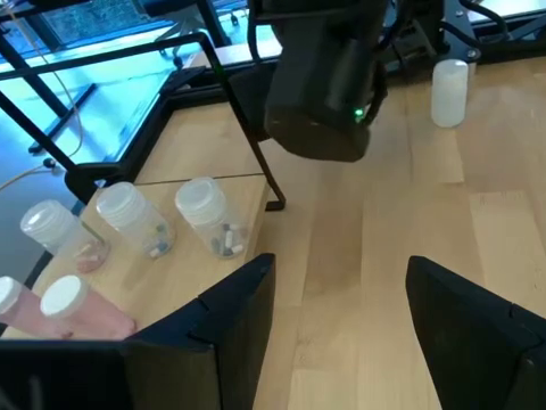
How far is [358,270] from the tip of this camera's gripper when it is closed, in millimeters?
201

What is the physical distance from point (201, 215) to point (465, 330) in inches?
8.11

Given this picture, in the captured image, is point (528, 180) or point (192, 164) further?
point (192, 164)

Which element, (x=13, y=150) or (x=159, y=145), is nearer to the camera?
(x=159, y=145)

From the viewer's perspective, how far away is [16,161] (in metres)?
2.623

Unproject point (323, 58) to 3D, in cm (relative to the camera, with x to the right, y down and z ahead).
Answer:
(2.6, -7.5, 18.8)

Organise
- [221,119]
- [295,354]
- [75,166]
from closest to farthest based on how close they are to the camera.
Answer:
[295,354] < [75,166] < [221,119]

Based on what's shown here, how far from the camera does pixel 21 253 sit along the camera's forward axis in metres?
1.944

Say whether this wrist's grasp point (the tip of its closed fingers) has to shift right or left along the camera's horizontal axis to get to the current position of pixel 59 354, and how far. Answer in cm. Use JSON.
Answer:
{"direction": "left", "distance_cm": 4.1}

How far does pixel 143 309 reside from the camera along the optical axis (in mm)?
287

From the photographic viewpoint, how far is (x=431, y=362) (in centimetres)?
8.4

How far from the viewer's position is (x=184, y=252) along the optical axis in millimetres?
310

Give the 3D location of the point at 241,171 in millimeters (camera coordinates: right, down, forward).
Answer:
(-35, -38, 429)

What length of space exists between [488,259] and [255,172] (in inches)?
9.95

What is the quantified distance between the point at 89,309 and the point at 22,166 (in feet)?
9.059

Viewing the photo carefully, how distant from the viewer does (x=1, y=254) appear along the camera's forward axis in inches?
78.13

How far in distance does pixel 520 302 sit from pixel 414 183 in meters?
0.138

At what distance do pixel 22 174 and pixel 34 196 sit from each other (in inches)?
11.85

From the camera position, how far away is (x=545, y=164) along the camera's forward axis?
30.5 cm

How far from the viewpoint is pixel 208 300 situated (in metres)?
0.076

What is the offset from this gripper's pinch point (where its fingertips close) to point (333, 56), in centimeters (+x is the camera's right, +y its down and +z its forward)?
(1.1, -9.7, 8.2)

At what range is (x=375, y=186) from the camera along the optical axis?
35.2 cm

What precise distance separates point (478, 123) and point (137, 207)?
33.4 centimetres

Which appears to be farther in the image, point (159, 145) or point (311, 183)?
point (159, 145)

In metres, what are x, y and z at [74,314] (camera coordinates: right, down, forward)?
(-0.120, 0.067, 0.234)

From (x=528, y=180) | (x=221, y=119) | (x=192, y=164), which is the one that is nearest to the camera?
(x=528, y=180)

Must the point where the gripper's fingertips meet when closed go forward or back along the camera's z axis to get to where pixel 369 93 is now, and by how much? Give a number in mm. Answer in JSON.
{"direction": "forward", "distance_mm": 101}
